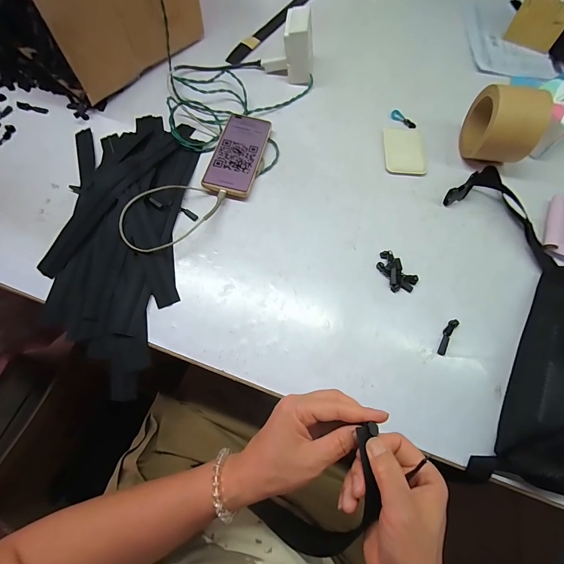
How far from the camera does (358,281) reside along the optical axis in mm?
425

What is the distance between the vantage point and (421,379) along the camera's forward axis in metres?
0.375

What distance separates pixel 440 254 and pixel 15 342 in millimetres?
813

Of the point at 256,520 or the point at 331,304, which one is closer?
the point at 256,520

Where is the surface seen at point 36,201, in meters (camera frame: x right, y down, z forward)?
(-0.372, -0.122, 0.456)

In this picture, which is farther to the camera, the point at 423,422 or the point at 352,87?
the point at 352,87

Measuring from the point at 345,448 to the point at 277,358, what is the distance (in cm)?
14.4

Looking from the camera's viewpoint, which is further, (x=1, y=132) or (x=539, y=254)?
(x=1, y=132)

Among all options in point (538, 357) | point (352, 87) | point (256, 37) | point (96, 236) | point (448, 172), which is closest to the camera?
point (538, 357)

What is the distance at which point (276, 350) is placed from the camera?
0.385 m

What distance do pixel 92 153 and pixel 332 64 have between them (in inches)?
19.10

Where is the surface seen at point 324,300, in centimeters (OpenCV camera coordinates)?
(5.9, 2.6, 41.4)

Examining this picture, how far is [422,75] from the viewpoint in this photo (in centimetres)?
59.8

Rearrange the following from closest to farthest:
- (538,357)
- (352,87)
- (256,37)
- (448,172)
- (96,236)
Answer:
(538,357), (96,236), (448,172), (352,87), (256,37)

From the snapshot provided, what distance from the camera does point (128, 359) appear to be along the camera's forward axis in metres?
0.374

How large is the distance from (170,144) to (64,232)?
221mm

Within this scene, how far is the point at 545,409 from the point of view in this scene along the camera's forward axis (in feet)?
1.024

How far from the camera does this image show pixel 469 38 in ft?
2.135

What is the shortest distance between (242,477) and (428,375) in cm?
25.7

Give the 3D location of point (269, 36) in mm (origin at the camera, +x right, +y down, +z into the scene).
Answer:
(-27, -522, 646)

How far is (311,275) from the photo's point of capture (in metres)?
0.428

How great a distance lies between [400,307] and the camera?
411 millimetres

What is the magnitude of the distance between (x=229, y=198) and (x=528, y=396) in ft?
1.534
